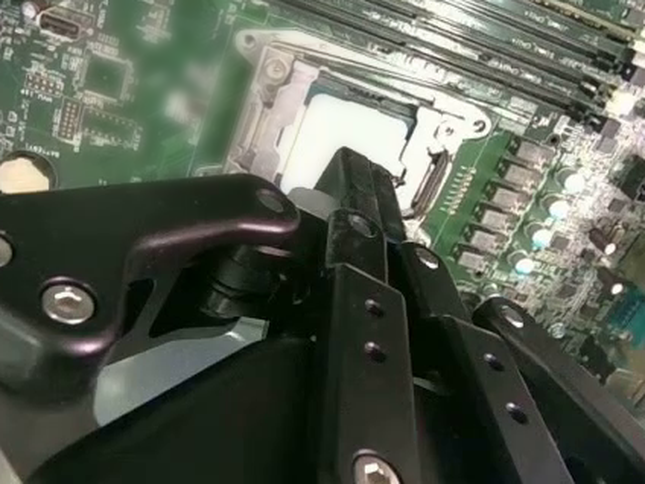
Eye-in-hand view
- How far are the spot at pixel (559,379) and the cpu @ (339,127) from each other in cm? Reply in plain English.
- I'd say 14.4 cm.
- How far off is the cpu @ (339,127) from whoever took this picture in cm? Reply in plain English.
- Around 22.7 cm.
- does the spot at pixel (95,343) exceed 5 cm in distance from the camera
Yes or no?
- yes
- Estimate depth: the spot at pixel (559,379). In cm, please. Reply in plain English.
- Approximately 10.5 cm.
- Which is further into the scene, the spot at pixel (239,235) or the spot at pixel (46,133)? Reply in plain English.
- The spot at pixel (46,133), by depth.
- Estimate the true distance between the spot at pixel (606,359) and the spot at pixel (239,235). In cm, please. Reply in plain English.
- approx 23.7 cm
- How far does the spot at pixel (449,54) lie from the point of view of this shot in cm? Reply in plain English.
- I'd say 22.2 cm.
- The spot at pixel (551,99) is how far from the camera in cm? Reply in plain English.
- Somewhere near 23.2 cm.
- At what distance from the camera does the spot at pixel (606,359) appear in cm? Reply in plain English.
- That's 28.1 cm.
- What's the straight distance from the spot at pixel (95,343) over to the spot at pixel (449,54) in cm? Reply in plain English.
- Close to 18.9 cm.
